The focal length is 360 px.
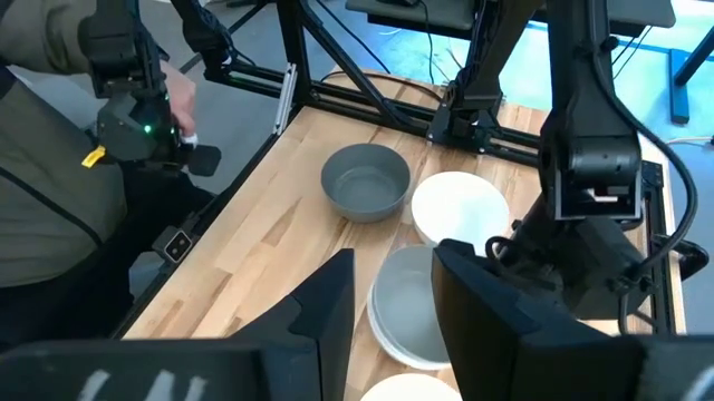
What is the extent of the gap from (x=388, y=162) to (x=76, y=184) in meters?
0.66

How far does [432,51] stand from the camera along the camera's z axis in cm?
225.9

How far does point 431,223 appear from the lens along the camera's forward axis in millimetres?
618

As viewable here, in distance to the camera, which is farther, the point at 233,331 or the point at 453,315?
the point at 233,331

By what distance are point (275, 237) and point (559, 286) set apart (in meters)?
0.45

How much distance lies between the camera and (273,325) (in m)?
0.06

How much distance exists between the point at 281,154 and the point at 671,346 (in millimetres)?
763

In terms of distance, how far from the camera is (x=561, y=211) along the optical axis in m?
0.33

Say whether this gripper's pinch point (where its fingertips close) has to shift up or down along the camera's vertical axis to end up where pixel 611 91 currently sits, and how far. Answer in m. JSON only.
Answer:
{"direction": "up", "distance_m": 0.118}

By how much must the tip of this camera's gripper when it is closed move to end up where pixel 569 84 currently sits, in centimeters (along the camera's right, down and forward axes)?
(18.4, -13.0, 23.0)

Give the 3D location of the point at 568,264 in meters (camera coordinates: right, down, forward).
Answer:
(0.206, 0.064, 0.363)

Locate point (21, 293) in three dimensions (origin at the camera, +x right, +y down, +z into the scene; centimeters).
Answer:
(-73.8, 19.9, 77.1)

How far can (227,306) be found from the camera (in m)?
0.56

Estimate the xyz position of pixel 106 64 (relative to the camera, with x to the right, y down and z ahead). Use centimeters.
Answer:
(-26.3, -14.0, 36.5)

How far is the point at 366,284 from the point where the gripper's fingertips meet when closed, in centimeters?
49.1

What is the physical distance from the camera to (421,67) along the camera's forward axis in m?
2.25

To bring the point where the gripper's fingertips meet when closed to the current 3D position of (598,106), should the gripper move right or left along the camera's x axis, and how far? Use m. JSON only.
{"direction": "right", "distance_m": 0.203}

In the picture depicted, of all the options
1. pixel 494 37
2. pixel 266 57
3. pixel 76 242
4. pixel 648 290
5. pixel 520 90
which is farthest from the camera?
pixel 266 57

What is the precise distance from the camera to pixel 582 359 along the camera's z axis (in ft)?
0.14

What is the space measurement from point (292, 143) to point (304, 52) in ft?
0.62

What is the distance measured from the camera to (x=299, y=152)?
0.77 m

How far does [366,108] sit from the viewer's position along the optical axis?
2.728 ft

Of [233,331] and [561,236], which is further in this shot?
[233,331]

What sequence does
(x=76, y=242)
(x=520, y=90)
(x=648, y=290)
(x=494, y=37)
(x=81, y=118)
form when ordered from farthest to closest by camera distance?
(x=520, y=90) > (x=81, y=118) > (x=76, y=242) > (x=494, y=37) > (x=648, y=290)

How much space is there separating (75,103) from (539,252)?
115.5 centimetres

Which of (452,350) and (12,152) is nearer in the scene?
(452,350)

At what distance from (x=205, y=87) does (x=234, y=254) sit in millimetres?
2056
